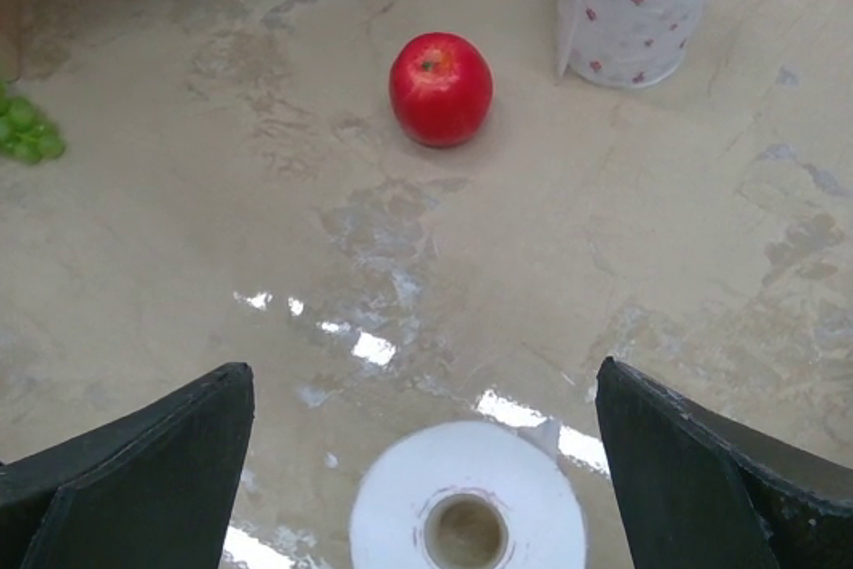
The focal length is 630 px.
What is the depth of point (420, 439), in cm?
30.8
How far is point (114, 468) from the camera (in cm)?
8.4
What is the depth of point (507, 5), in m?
0.541
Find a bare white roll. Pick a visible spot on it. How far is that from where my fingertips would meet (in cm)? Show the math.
Where the fingertips would meet: at (422, 374), depth ≈ 14.9 cm
Bare white roll: at (467, 520), depth ≈ 30.3 cm
Ahead = object depth - fingertip depth = 30.3 - 14.9 = 15.4 cm
Right of the fingertips ≈ 2.0 cm
Down from the fingertips ≈ 8.9 cm
Distance = sqrt(ahead^2 + right^2 + down^2) = sqrt(15.4^2 + 2.0^2 + 8.9^2) = 17.9 cm
